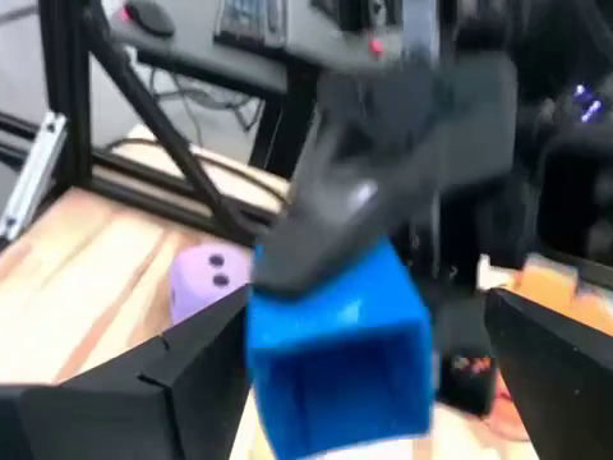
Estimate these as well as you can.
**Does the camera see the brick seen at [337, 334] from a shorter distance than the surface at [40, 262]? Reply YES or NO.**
YES

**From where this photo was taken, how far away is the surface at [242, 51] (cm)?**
89.6 centimeters

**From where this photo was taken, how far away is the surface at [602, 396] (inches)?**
2.5 inches

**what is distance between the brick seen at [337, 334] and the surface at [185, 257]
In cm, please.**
40.1 centimeters

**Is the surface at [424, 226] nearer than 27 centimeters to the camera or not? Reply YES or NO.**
YES

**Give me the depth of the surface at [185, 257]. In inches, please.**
17.8 inches

